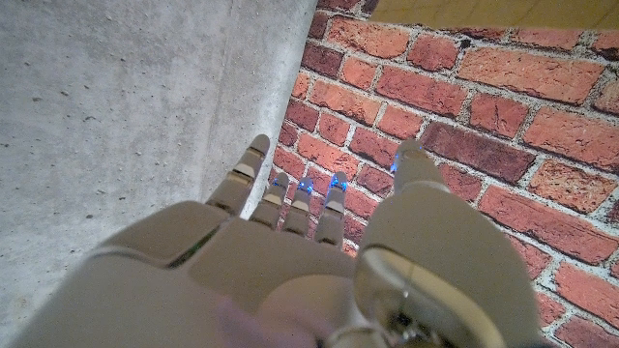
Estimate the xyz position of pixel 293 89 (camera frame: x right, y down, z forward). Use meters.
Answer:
(-0.056, -0.240, 0.605)

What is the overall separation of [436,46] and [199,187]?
2.094ft

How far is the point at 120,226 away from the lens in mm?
466

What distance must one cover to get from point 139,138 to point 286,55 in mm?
439

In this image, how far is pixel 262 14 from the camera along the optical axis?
534mm

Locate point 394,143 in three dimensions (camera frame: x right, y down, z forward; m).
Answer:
(0.184, -0.080, 0.489)

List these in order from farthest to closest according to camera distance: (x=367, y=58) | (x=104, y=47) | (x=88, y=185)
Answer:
(x=367, y=58) → (x=88, y=185) → (x=104, y=47)

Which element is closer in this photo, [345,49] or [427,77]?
[427,77]

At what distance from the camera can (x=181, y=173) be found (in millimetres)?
530

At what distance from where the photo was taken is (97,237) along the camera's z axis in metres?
0.439

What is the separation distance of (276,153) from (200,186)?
0.230 m

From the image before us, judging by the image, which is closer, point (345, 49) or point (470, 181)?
point (470, 181)

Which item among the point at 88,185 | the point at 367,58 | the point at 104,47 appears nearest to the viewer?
the point at 104,47

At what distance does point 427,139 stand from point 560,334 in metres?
0.396

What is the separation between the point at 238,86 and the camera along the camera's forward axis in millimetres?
561

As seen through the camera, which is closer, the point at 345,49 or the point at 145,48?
the point at 145,48

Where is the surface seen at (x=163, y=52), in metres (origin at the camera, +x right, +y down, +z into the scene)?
(-0.281, -0.225, 0.404)

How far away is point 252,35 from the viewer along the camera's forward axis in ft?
1.751

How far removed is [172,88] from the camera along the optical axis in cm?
44.0

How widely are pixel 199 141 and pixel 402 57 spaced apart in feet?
1.661

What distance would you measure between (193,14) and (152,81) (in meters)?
0.146

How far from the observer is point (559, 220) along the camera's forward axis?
366 mm

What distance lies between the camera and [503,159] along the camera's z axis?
39.6 centimetres
